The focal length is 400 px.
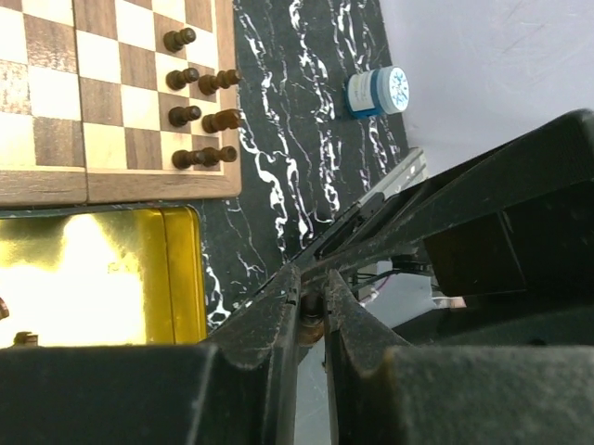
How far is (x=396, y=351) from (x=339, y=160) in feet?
1.78

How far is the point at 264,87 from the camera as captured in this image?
448 millimetres

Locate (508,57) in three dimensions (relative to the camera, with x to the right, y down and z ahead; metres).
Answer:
(0.331, -0.258, 0.609)

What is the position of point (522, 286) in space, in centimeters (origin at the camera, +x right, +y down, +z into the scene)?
(9.6, 2.7, 16.5)

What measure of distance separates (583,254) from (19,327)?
0.32 m

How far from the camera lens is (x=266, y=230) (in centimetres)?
45.3

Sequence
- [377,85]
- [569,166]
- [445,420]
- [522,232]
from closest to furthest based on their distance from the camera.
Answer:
1. [445,420]
2. [569,166]
3. [522,232]
4. [377,85]

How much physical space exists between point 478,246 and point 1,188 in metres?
0.26

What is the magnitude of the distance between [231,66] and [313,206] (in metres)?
0.20

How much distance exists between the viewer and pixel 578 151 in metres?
0.12

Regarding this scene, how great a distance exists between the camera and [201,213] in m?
0.38

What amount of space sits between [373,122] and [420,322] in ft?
1.64

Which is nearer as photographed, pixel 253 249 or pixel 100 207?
pixel 100 207

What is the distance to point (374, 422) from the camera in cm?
3.9

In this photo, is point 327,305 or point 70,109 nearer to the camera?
point 327,305

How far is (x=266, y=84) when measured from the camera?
1.474 ft

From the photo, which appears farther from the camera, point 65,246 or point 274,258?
point 274,258

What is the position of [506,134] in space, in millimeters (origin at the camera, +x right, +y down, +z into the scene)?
(360, -151, 669)

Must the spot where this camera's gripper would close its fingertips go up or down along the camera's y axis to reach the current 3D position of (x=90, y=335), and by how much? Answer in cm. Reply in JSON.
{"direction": "down", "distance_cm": 6.4}

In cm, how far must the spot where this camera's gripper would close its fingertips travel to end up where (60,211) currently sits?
19.0

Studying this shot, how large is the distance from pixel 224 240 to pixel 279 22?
262 millimetres

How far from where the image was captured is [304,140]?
0.50 m

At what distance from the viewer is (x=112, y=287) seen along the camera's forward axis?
1.029 ft

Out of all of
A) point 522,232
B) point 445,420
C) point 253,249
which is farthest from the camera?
point 253,249

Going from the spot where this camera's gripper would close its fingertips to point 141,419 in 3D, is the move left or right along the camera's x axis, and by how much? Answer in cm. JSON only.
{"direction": "left", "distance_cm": 1.7}

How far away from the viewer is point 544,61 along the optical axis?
0.58m

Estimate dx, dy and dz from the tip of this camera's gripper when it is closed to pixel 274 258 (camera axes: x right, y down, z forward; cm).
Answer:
(-3.1, 2.2, 31.3)
